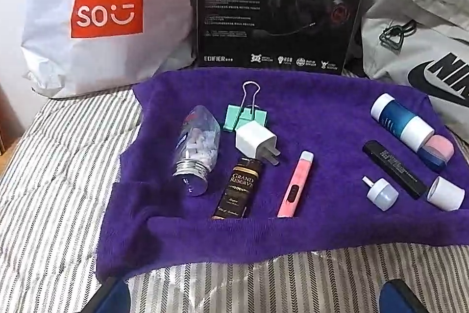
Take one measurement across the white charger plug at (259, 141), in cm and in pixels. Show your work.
Real size ≈ 3.2 cm
Opposite edges: (249, 158), (268, 129)
Apparent size = sqrt((268 - 249)^2 + (158 - 129)^2) = 35 px
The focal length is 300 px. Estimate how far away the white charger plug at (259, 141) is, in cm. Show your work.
Depth = focal length * real size / apparent size = 300 * 3.2 / 35 = 27.4 cm
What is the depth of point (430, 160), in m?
0.29
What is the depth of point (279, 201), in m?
0.26
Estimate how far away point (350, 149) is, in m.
0.31
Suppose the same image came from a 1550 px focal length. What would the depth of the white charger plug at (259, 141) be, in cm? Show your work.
Depth = focal length * real size / apparent size = 1550 * 3.2 / 35 = 141.7 cm
